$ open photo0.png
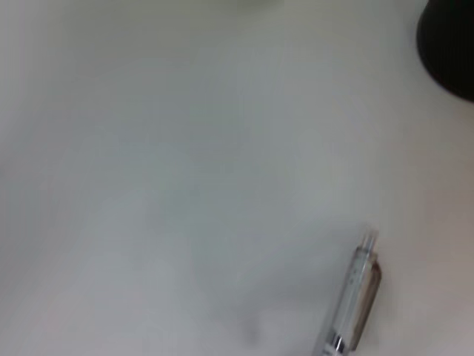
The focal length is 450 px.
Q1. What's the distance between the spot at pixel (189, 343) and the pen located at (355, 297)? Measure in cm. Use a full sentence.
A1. A string stretched from the spot at pixel (189, 343) to the pen located at (355, 297) would measure 8.8cm.

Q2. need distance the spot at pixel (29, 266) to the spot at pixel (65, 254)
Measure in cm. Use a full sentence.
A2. The spot at pixel (29, 266) and the spot at pixel (65, 254) sit about 2.0cm from each other.

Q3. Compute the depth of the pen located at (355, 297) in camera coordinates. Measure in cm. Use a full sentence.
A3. The pen located at (355, 297) is at a depth of 23.0cm.

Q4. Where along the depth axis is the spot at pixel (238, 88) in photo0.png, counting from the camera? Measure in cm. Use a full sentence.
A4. Looking through the camera, the spot at pixel (238, 88) in photo0.png is about 26.3cm away.

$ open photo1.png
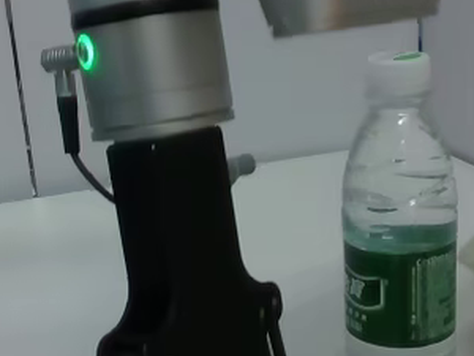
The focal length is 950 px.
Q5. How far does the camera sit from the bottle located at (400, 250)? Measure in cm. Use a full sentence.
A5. From where the picture was taken, the bottle located at (400, 250) is about 49.2cm away.

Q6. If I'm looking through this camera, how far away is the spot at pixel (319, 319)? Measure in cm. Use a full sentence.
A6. The spot at pixel (319, 319) appears at a camera distance of 61.5cm.

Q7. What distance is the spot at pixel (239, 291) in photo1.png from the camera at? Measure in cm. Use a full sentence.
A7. Seen from the camera, the spot at pixel (239, 291) in photo1.png lies at a depth of 37.8cm.

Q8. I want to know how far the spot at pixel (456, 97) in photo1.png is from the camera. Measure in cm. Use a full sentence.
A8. In camera coordinates, the spot at pixel (456, 97) in photo1.png has a depth of 94.9cm.

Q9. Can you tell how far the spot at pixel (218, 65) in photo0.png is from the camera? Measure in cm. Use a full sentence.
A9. The spot at pixel (218, 65) in photo0.png has a depth from the camera of 26.7cm.

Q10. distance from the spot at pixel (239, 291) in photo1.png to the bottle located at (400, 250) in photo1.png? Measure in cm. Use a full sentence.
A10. The estimated distance from the bottle located at (400, 250) in photo1.png to the spot at pixel (239, 291) in photo1.png is 14.1cm.

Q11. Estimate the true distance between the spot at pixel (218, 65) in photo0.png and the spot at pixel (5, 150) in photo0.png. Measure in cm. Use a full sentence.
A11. Going straight from the spot at pixel (218, 65) in photo0.png to the spot at pixel (5, 150) in photo0.png covers 13.3cm.

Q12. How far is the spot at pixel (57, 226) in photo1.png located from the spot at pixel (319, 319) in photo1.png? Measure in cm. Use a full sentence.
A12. A straight line from the spot at pixel (57, 226) in photo1.png to the spot at pixel (319, 319) in photo1.png would be 29.0cm long.

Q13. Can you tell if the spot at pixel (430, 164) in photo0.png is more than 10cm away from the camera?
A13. Yes

